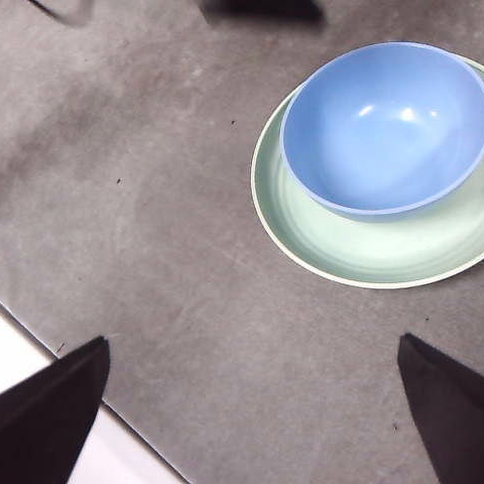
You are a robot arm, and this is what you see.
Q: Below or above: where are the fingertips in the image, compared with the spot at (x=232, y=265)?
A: Below.
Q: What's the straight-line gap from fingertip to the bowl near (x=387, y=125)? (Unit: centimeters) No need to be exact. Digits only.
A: 29
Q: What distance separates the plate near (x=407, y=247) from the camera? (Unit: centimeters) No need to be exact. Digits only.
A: 32
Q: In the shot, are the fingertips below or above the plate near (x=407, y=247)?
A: Below.
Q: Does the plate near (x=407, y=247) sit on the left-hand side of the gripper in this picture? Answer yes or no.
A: No.
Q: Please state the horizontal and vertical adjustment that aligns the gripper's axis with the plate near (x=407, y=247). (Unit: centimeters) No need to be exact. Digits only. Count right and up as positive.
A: [11, -5]
